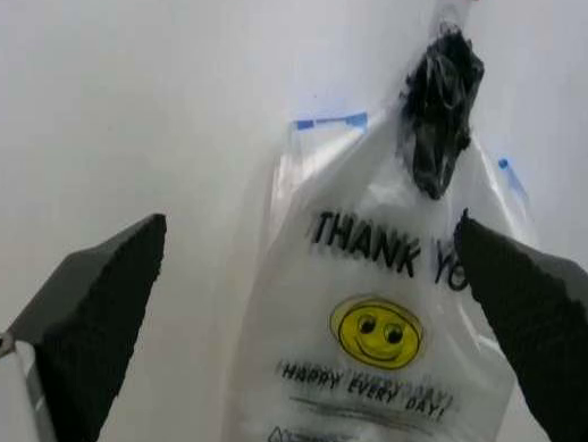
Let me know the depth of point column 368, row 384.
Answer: About 46 cm.
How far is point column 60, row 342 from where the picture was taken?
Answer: About 7 cm.
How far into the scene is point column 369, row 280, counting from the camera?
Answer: About 43 cm.
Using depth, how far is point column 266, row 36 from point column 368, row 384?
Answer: About 33 cm.
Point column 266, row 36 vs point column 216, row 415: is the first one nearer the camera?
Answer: Yep.
